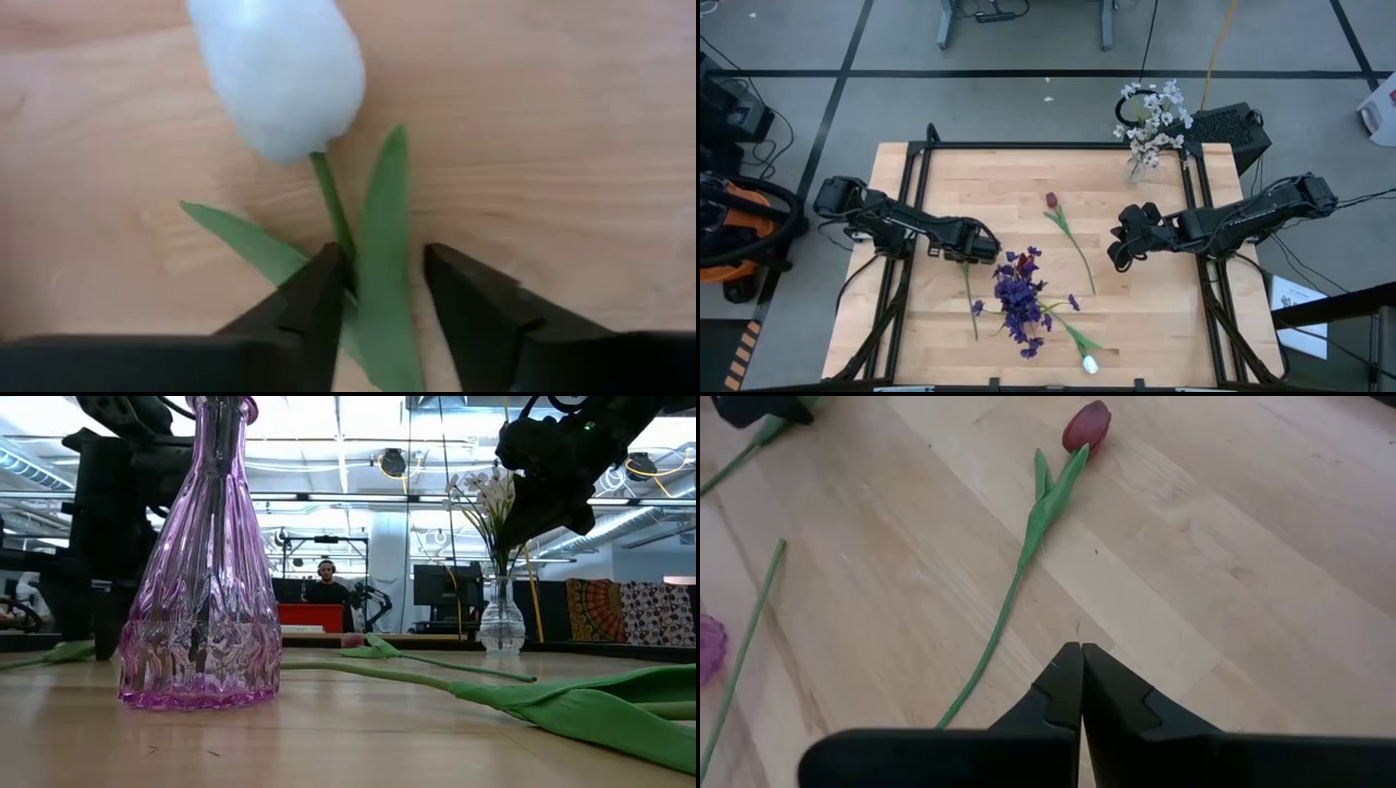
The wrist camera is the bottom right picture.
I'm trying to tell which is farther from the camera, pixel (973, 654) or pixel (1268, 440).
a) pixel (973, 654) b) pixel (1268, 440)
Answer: b
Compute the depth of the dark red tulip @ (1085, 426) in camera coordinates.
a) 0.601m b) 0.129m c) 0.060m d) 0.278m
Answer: d
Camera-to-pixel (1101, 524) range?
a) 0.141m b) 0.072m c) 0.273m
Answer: c
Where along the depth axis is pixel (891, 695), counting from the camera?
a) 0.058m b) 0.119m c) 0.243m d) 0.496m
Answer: c
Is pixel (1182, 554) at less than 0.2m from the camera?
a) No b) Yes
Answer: a
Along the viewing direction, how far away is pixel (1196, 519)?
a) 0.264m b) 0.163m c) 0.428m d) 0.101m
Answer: a
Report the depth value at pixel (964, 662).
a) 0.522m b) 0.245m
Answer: b
